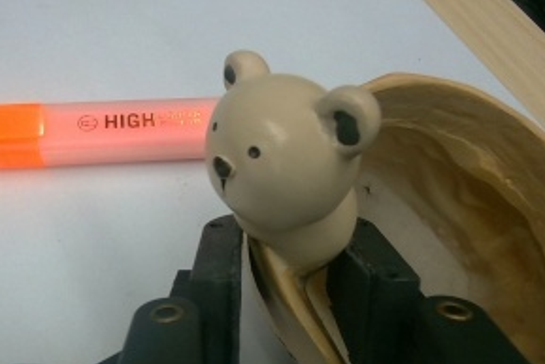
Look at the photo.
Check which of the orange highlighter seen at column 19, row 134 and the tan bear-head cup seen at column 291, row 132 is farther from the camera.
The orange highlighter.

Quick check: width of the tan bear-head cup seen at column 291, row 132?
2.6 cm.

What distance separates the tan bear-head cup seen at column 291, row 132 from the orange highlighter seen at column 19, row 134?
12.2 cm.

